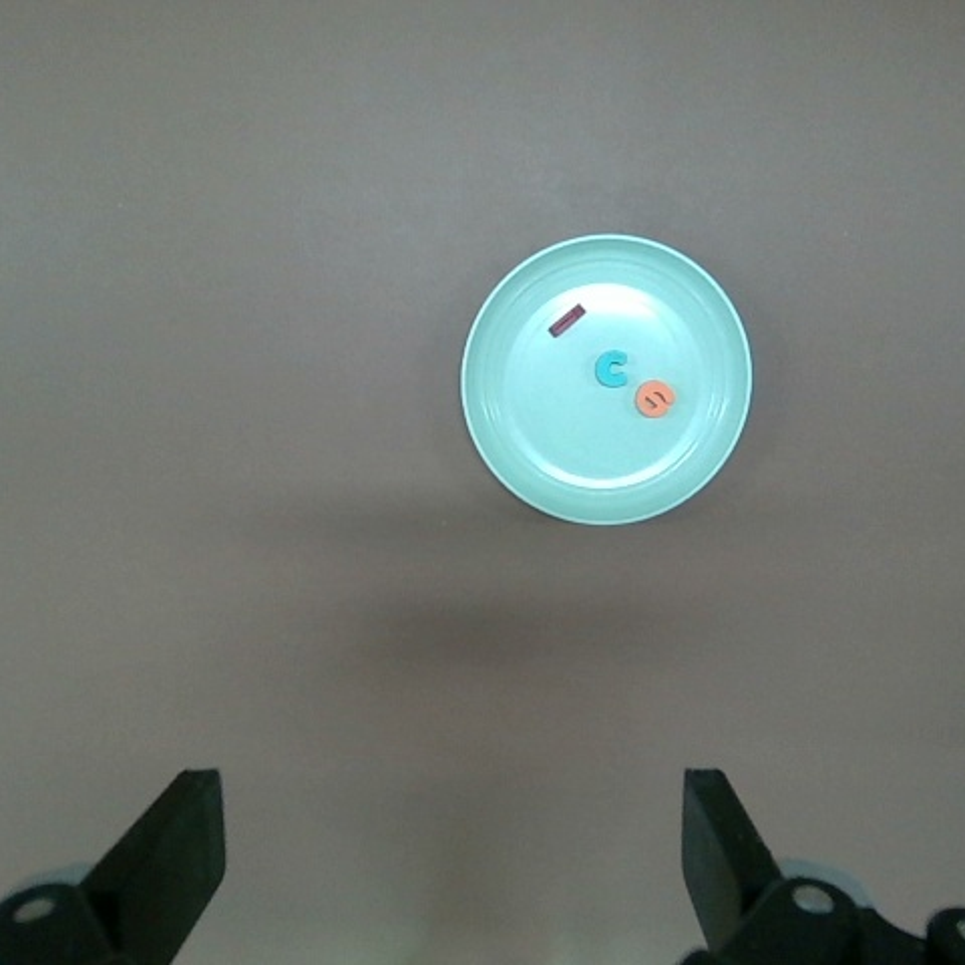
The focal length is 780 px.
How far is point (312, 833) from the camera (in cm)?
62.8
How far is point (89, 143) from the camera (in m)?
0.529
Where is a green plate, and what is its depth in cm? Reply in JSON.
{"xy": [509, 435], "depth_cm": 55.2}
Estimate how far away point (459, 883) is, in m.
0.633
